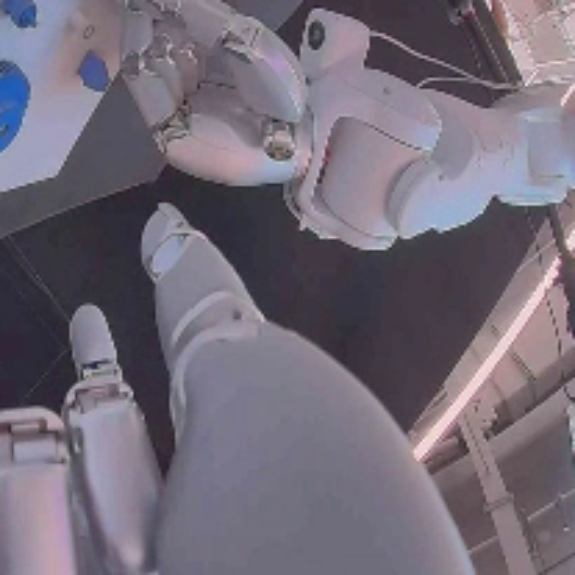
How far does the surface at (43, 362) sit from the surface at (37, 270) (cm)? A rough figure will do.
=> They're about 18 cm apart.
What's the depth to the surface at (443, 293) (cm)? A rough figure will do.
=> Somewhere near 127 cm.
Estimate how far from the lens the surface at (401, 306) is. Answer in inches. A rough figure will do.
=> It's about 47 in away.
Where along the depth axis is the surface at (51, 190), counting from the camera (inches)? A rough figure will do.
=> 14 in.
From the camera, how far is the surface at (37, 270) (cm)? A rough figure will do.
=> Close to 75 cm.
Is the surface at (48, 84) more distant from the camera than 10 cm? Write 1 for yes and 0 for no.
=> 1
